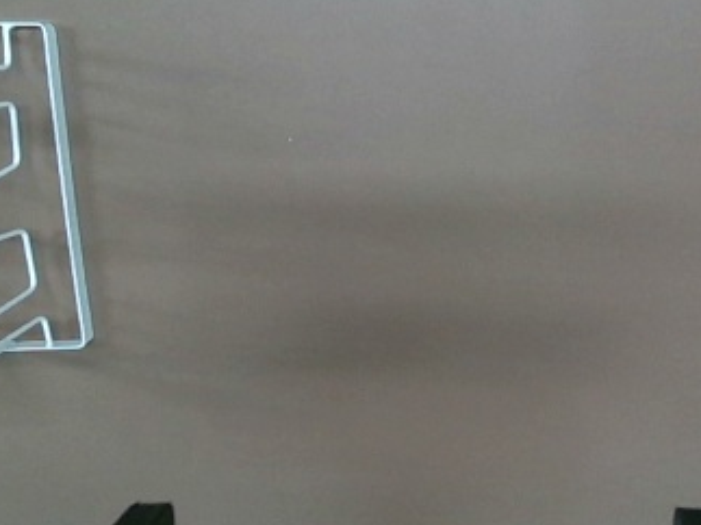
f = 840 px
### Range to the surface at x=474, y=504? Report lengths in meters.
0.65 meters

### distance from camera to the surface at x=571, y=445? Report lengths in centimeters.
63 centimeters

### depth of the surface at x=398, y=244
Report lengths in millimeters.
597 millimeters

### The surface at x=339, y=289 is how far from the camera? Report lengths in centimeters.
61 centimeters

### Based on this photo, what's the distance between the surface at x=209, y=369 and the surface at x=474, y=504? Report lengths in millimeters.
224 millimeters

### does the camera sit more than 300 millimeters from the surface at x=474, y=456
yes

